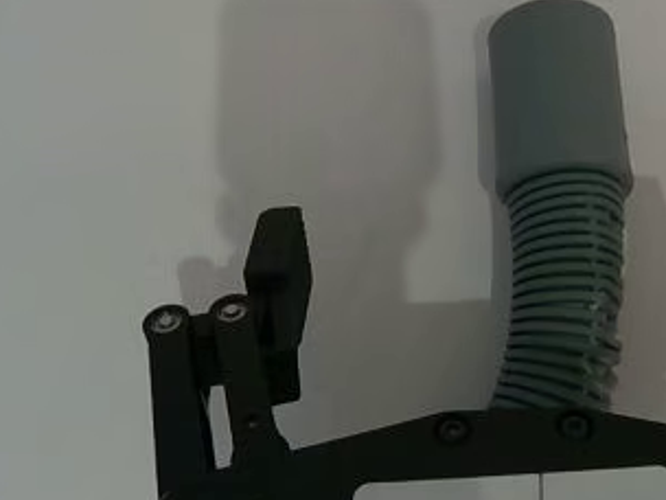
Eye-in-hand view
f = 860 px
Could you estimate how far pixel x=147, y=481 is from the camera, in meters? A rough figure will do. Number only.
0.18
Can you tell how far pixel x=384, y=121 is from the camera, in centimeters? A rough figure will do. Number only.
20
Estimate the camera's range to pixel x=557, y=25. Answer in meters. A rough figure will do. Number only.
0.17
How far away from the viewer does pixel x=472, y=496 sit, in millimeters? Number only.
112
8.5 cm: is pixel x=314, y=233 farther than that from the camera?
Yes.
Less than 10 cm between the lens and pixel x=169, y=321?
No.
